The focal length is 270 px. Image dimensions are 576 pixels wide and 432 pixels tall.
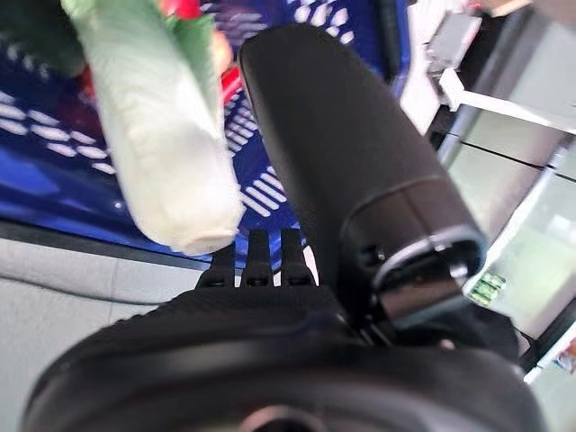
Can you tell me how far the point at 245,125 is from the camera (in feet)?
1.22

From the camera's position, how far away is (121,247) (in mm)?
186

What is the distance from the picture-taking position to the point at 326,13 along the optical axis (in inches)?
11.12

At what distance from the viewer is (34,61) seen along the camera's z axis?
0.822ft

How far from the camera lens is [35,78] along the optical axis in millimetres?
256

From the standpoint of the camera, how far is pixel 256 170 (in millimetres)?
352

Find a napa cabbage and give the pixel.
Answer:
(161, 136)

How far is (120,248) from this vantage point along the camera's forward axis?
18.6 centimetres
